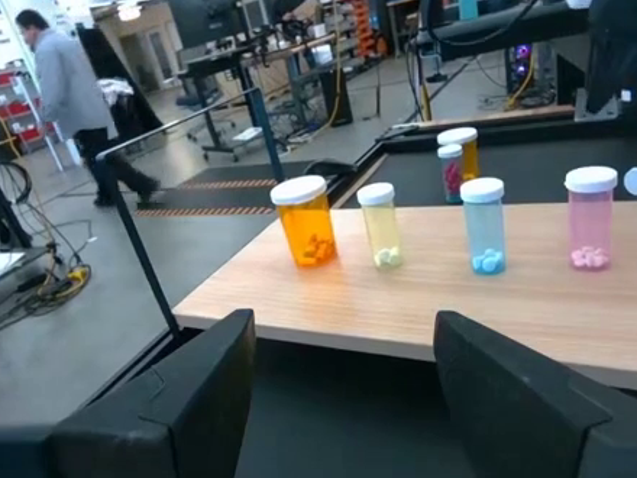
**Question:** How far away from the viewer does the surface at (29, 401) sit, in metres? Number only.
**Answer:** 1.495

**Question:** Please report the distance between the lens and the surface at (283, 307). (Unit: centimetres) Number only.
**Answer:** 34.0

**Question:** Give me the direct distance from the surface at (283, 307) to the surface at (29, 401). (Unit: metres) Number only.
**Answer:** 1.561

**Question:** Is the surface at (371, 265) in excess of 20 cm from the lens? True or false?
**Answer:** true

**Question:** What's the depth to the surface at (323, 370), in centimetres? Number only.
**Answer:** 33.2

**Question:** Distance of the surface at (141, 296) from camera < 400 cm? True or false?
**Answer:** true

